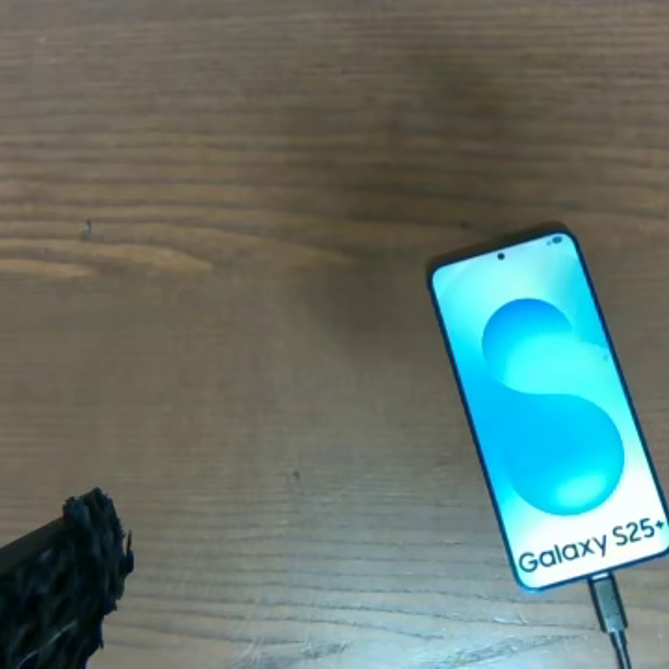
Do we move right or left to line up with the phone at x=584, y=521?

right

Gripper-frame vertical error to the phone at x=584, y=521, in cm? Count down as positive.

12.3

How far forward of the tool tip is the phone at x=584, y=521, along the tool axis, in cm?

13.7

